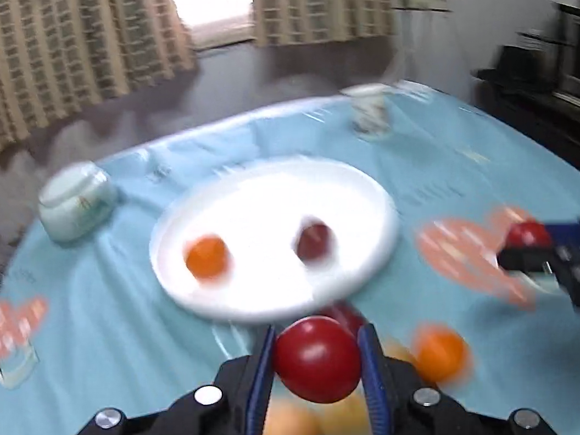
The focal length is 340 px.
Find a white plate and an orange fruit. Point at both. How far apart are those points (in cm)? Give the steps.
White plate: pixel (360, 195), depth ≈ 37.9 cm
Orange fruit: pixel (206, 256), depth ≈ 30.1 cm
Offset across the image ≈ 16.6 cm
Depth offset = 37.9 − 30.1 = 7.8 cm
Straight-line distance = √(offset across the image² + depth offset²) = √(16.6² + 7.8²) = 18.3 cm
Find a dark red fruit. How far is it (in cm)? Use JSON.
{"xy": [313, 241], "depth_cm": 29.9}
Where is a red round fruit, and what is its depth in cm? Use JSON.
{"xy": [316, 360], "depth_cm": 10.3}
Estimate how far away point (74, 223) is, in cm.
39.3
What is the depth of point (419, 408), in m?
0.070
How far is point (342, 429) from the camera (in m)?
0.183
